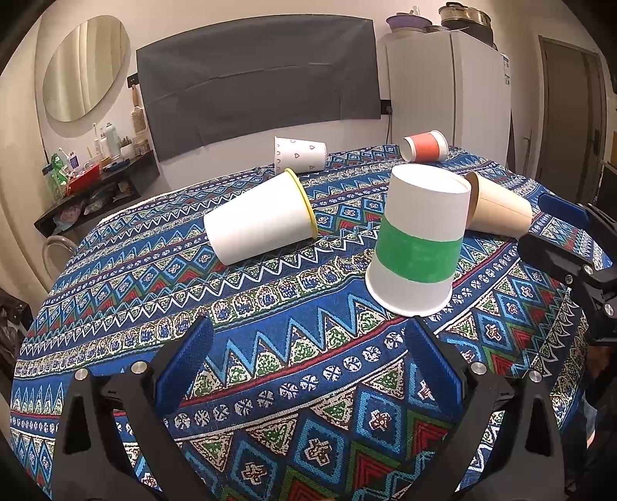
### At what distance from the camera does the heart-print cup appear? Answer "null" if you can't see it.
377 mm

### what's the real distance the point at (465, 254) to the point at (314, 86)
1057 mm

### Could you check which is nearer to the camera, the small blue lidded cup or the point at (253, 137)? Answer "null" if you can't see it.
null

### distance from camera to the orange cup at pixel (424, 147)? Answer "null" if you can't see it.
404 mm

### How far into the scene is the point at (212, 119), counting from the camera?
868 mm

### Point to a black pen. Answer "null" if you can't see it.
null

